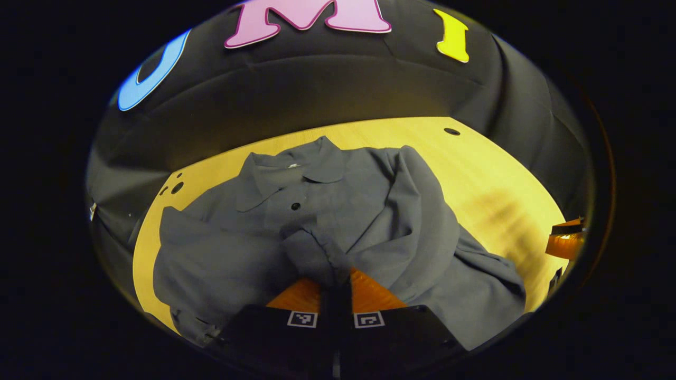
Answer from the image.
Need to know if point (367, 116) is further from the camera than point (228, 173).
yes
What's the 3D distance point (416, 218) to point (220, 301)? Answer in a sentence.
distance from point (416, 218) to point (220, 301) is roughly 10.0 inches
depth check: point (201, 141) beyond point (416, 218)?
yes
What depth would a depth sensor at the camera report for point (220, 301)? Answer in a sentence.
The camera is separated from point (220, 301) by 4.7 inches.
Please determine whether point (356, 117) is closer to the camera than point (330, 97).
no
